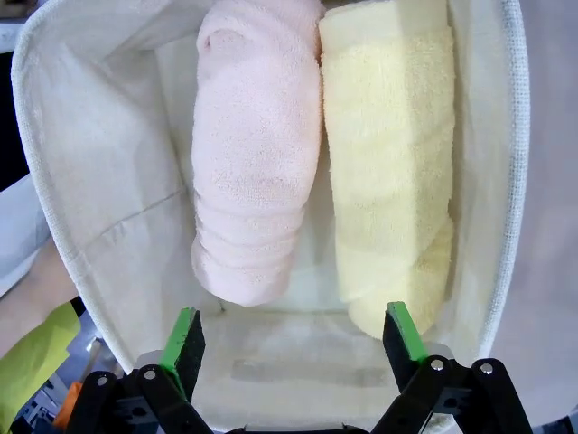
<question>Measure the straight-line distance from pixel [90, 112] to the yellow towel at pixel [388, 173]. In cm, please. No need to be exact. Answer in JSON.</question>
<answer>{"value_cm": 18}</answer>
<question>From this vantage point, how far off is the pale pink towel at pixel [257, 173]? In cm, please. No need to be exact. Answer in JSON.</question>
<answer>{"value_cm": 18}</answer>
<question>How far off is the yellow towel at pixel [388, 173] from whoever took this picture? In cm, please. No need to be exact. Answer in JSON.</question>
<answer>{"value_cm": 16}</answer>
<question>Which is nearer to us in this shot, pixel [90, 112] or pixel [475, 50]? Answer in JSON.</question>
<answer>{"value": "pixel [475, 50]"}</answer>
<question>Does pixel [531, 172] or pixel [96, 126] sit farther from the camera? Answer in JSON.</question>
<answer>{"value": "pixel [531, 172]"}</answer>
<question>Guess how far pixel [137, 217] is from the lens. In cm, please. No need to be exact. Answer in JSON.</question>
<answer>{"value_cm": 22}</answer>
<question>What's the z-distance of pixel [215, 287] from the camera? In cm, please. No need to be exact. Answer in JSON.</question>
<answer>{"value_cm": 22}</answer>
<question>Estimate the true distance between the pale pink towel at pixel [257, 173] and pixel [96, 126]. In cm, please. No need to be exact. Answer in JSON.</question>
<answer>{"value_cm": 11}</answer>
